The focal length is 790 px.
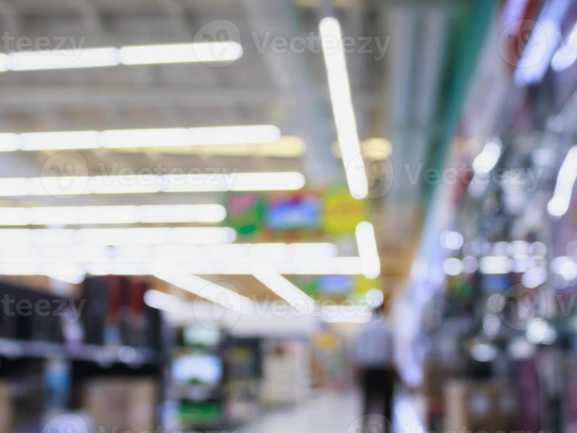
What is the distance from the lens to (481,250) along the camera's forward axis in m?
6.26

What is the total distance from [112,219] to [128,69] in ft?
22.9

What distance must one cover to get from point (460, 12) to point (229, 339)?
9.99 meters

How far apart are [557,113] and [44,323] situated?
462cm

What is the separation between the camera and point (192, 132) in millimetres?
11282

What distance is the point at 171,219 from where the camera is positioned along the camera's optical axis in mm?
16766

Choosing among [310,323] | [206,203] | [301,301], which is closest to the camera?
[206,203]

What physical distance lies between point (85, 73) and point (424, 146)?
4863mm

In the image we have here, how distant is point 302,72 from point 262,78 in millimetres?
2148

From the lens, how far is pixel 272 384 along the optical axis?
2006cm

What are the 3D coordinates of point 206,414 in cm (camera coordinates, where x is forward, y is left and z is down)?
(1300, 134, 323)

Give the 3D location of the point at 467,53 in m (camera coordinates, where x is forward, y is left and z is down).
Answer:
(8.01, -1.80, -1.65)

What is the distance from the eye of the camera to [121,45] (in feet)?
27.0

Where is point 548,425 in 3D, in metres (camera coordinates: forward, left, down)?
(4.28, -1.37, 1.11)

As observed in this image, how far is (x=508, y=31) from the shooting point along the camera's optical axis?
15.8 ft

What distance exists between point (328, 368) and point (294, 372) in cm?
1398

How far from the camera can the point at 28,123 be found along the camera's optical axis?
41.0 feet

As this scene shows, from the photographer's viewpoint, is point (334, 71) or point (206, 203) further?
point (206, 203)

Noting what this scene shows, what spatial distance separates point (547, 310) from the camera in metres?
3.81

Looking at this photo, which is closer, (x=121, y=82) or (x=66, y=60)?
(x=66, y=60)

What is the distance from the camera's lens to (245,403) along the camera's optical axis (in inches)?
613

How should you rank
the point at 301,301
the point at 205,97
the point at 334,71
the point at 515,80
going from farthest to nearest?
the point at 301,301, the point at 205,97, the point at 334,71, the point at 515,80

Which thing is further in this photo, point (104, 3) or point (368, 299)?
point (368, 299)
